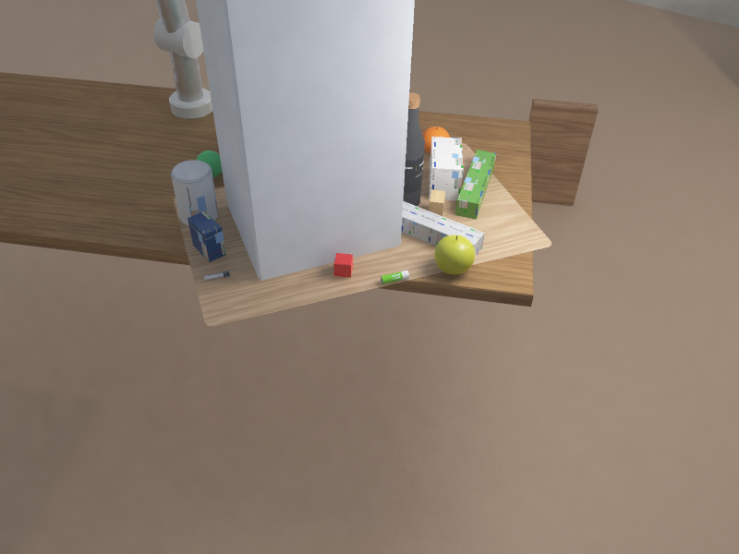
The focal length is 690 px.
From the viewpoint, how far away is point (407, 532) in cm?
168.3

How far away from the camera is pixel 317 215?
46.32 inches

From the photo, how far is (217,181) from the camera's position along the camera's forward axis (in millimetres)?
1448

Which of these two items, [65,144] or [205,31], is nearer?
[205,31]

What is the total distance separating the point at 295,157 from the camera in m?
1.08

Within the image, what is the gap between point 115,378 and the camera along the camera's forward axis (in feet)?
6.64

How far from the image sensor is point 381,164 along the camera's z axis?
115.9 cm

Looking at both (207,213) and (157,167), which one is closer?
(207,213)

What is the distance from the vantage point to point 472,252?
1.21 meters

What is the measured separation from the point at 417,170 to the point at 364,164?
0.21m

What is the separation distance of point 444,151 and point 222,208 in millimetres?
462

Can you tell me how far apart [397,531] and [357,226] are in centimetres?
84.9

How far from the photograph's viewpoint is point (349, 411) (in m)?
1.95

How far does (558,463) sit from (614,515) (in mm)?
184

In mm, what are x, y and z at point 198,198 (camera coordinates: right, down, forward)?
(-318, -147, 1283)

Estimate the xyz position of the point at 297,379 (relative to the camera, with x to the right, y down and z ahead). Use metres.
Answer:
(-0.210, 0.302, 2.027)

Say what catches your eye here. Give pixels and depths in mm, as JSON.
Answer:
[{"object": "cube", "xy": [343, 265], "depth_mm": 1213}, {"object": "box", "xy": [207, 236], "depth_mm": 1219}, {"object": "block", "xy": [437, 202], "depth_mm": 1332}, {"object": "can", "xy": [194, 189], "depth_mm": 1269}]

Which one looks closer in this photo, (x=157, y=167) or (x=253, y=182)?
(x=253, y=182)
